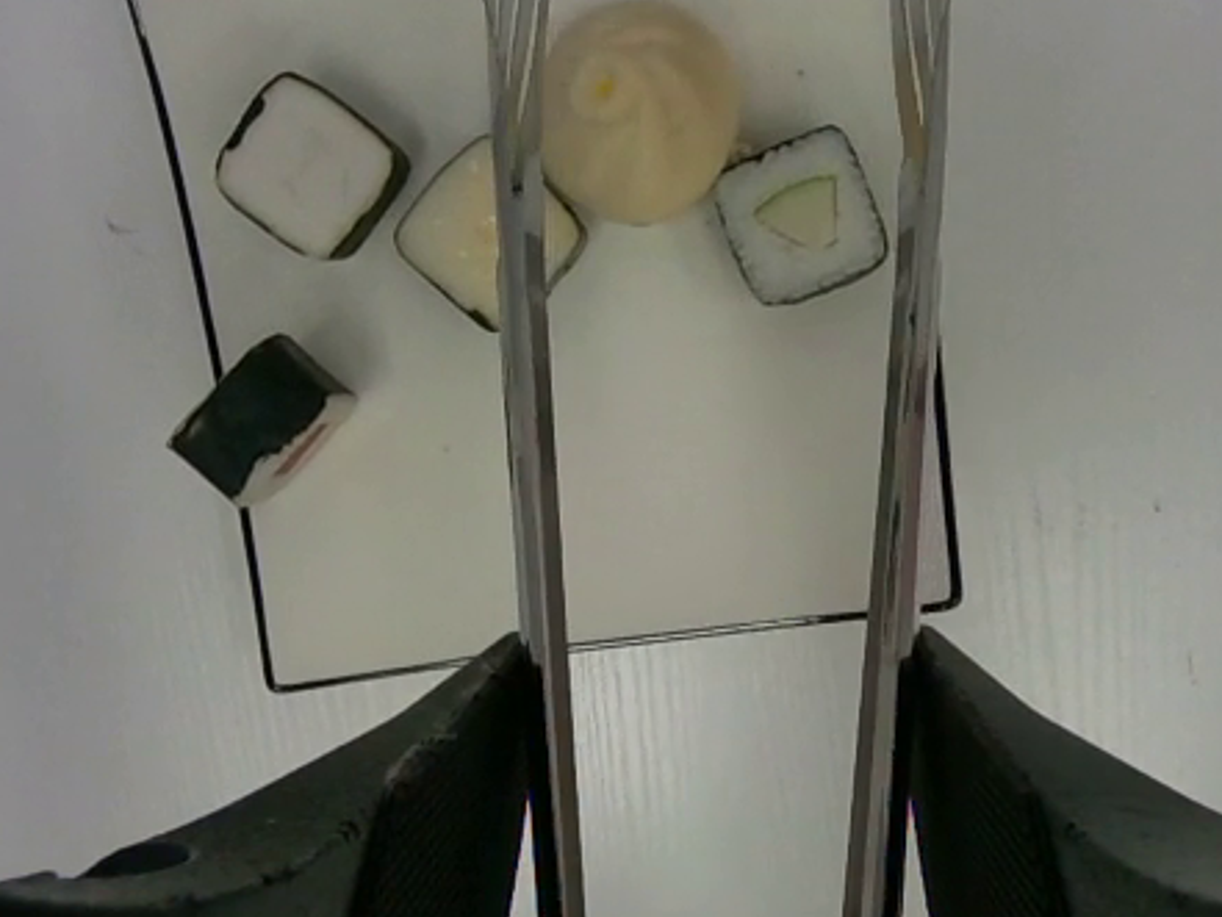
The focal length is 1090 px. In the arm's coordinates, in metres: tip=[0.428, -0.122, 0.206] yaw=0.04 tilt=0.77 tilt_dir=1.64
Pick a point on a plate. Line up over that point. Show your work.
Plate: at (716, 416)
Going straight down, the gripper lands at: (734, 508)
Offset right in the image ~ -0.005 m
Offset up in the image ~ 0.028 m
Image right, in the arm's axes = (cos(yaw), sin(yaw)) = (cos(0.04), sin(0.04)) = (0.999, 0.040)
Image up, in the arm's axes = (-sin(yaw), cos(yaw)) = (-0.040, 0.999)
Move = offset right * image right + offset up * image up = -0.005 * (0.999, 0.040) + 0.028 * (-0.040, 0.999) = (-0.006, 0.028) m
Target = tip + move = (0.428, -0.122) + (-0.006, 0.028) = (0.422, -0.094) m
Length of the move = sqrt((-0.006)**2 + 0.028**2) = 0.029 m
Lined up before moving (within 0.02 m)? 0.029 >= 0.02, so no
